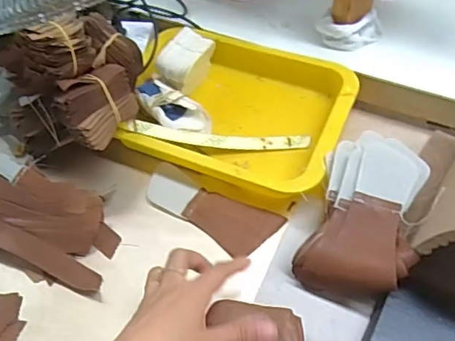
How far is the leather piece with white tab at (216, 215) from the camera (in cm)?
52.1
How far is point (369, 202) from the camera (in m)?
0.436
